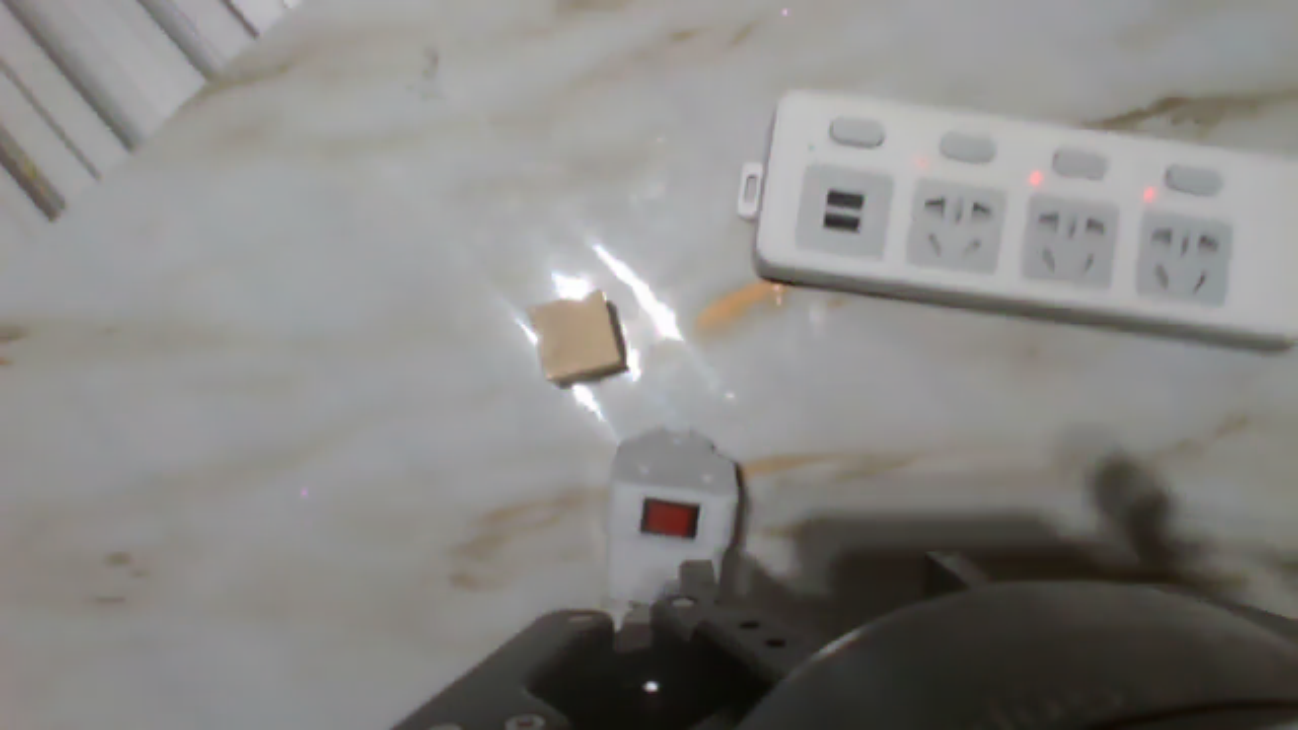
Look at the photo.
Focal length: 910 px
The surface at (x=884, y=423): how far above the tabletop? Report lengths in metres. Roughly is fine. Its height is 0.00 metres.
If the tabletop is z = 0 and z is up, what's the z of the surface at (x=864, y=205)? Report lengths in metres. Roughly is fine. It's 0.03 metres up.
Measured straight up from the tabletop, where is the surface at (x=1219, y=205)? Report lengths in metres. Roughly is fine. It's 0.03 metres up.
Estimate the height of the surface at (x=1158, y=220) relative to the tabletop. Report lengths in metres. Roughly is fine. It's 0.03 metres up.
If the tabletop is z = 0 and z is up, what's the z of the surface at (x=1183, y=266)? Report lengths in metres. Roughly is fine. Its height is 0.03 metres.
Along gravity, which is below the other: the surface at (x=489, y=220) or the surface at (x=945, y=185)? It's the surface at (x=489, y=220).
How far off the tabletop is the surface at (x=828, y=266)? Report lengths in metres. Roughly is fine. It's 0.03 metres up.
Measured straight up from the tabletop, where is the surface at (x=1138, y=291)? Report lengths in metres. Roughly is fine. Its height is 0.03 metres.
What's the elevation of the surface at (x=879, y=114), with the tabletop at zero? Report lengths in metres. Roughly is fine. It's 0.03 metres up.
